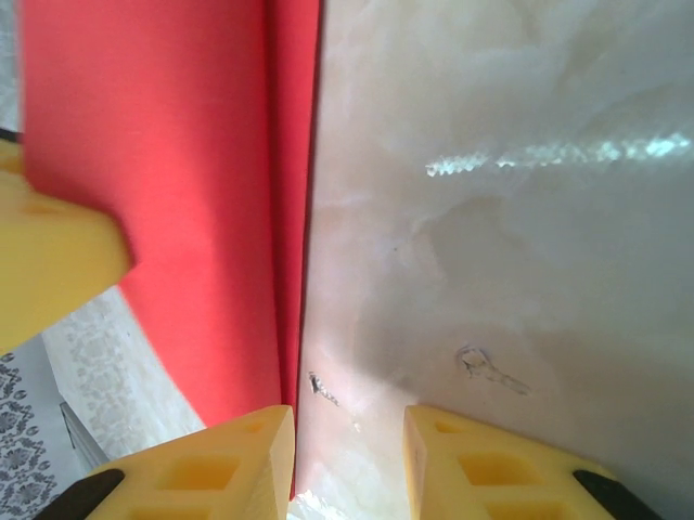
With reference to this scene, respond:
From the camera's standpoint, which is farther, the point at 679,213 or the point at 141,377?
the point at 141,377

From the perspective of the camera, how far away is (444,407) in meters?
0.085

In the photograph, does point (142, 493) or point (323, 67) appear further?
point (323, 67)

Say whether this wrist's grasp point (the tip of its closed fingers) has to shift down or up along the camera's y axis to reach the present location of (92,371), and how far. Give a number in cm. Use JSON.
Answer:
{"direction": "down", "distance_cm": 5.5}

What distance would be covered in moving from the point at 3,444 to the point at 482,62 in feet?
2.533

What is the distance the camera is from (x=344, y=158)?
8.8 centimetres

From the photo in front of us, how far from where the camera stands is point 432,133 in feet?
0.236

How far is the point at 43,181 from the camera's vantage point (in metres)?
0.094

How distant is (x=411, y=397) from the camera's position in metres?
0.091

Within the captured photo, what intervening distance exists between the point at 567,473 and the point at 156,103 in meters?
0.097

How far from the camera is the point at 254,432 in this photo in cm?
7.7

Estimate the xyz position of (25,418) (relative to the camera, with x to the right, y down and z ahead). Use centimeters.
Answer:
(-45.3, 21.7, 59.4)

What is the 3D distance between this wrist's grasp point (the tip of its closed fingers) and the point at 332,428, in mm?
25

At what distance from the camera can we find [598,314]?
6.0 cm

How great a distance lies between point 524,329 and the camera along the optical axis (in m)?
0.069

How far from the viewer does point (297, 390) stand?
0.123m

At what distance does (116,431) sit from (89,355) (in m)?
0.067

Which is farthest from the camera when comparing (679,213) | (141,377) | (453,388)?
(141,377)

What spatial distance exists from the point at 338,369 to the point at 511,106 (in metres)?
0.072

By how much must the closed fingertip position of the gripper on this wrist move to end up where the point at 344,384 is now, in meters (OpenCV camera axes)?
(-0.001, -0.005, 0.013)

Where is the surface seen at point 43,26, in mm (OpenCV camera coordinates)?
(-60, -47, 84)

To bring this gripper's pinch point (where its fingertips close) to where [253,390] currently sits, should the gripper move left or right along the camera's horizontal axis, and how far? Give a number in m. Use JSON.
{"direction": "left", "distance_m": 0.026}

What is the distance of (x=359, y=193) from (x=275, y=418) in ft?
0.155

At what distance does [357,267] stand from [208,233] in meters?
0.034

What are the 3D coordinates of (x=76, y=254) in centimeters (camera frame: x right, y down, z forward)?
(-5.7, -0.2, 8.8)

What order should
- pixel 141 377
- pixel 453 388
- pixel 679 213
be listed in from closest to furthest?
pixel 679 213
pixel 453 388
pixel 141 377

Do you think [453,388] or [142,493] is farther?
[453,388]
